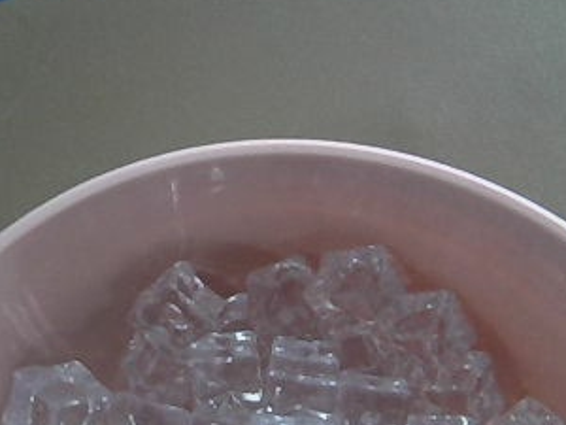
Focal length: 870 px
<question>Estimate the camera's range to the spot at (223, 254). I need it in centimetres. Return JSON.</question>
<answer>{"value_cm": 24.1}</answer>
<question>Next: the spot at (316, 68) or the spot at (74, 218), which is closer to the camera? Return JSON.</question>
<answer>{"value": "spot at (74, 218)"}</answer>
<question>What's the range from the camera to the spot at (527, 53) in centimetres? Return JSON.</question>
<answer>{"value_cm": 28.7}</answer>
